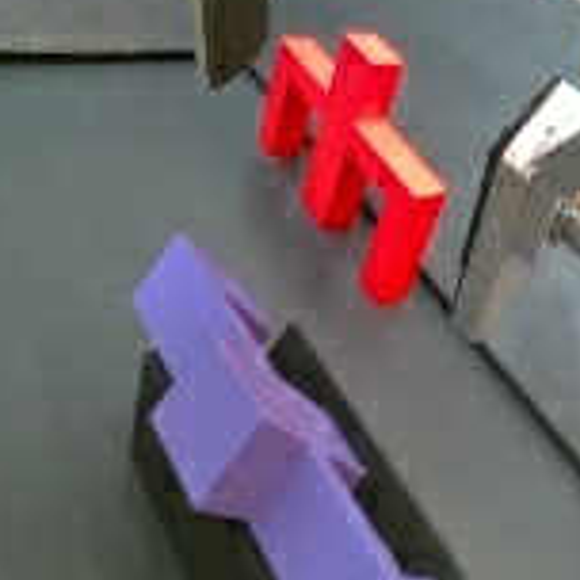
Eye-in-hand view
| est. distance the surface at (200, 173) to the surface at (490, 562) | 10 inches. |
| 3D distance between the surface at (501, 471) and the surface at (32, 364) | 10 inches. |
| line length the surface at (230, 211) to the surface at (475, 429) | 7 inches. |
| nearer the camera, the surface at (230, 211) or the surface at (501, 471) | The surface at (501, 471). |
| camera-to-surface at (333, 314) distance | 15 inches. |
